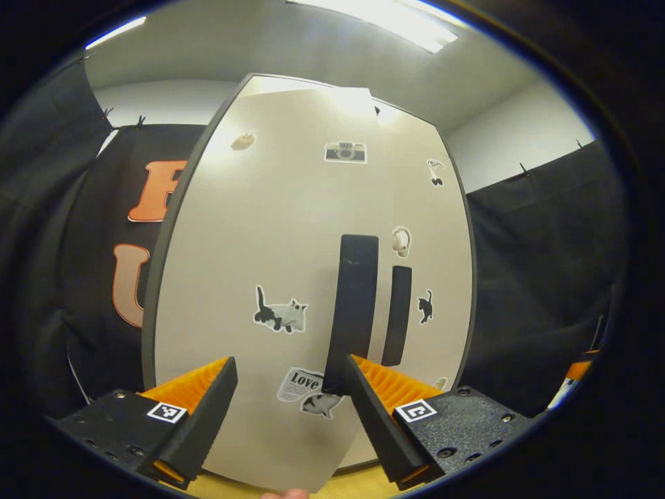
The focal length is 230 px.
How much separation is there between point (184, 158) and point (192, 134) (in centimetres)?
16.1

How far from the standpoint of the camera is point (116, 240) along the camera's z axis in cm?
48.2

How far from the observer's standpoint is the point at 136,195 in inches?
21.32

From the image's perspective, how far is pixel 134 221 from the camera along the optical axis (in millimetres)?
525

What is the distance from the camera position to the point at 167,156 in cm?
61.9

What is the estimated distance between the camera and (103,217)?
46.3 centimetres

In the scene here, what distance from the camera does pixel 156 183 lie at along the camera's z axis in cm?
58.4

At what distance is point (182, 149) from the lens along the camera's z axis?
0.65m

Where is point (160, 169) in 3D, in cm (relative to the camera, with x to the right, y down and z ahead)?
(-63.1, -35.8, 59.8)

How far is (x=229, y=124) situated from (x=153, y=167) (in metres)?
0.62

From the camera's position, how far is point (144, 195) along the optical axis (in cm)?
55.6

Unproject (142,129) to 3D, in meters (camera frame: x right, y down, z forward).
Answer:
(-0.830, -0.654, 0.583)

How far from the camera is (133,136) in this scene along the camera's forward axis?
1.836 ft

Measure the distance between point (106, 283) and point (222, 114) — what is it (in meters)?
0.72

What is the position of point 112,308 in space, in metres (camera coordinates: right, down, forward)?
(-0.721, 0.227, 0.437)

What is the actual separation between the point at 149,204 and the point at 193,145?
1.100 ft
